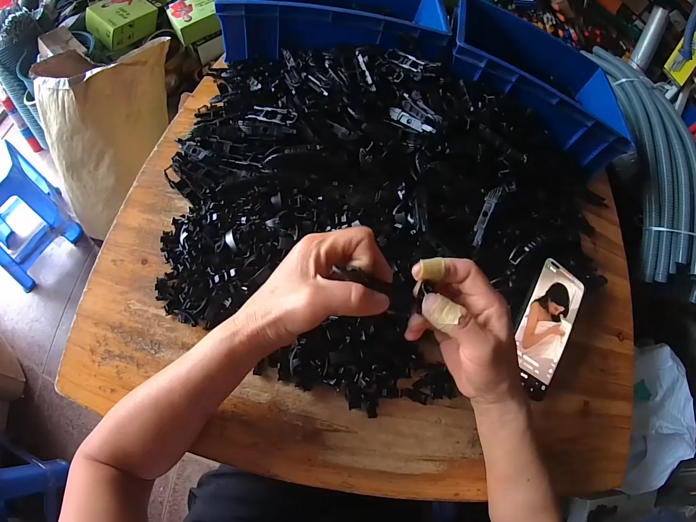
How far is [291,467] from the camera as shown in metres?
0.280

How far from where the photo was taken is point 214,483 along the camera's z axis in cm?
34.4

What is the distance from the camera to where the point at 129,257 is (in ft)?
1.100

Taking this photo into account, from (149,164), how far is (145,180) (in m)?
0.027

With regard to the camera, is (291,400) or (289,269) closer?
(289,269)

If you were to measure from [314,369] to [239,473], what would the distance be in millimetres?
182

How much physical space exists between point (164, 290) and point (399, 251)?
25.0 cm

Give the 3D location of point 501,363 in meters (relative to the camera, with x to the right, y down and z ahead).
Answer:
(0.109, 0.071, 0.224)

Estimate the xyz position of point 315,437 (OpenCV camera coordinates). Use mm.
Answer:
(-30, 164, 297)

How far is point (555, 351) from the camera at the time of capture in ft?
1.146

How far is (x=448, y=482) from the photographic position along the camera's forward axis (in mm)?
295

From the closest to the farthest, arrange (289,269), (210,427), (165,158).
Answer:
(289,269) < (210,427) < (165,158)

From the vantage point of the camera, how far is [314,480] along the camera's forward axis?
0.279m

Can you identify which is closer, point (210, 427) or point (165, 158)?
point (210, 427)

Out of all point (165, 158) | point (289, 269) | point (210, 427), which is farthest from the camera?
point (165, 158)

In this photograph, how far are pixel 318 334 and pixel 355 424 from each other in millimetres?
96

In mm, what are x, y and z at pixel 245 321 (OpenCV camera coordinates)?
(-71, 42, 233)

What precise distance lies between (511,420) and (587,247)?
1.150ft

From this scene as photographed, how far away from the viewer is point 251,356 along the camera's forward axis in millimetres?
240

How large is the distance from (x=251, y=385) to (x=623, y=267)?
0.588 m

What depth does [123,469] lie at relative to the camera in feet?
0.644

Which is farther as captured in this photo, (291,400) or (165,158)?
(165,158)

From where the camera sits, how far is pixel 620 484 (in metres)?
0.315
